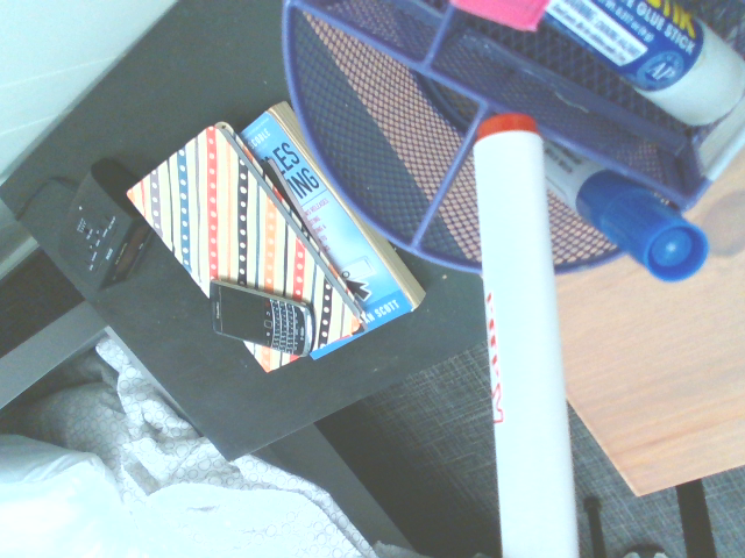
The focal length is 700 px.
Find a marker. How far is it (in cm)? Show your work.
Location: (668, 244)
Edge pixels: (602, 231), (637, 185)
Span in the image = √((637 - 602)² + (231 - 185)²) = 58 px
Real span ≈ 1.2 cm
Distance from the camera = focal length × real span / span in the image = 700 × 1.2 / 58 = 14.5 cm
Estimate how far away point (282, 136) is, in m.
0.602
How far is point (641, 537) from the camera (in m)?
1.325
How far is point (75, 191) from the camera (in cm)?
74.3
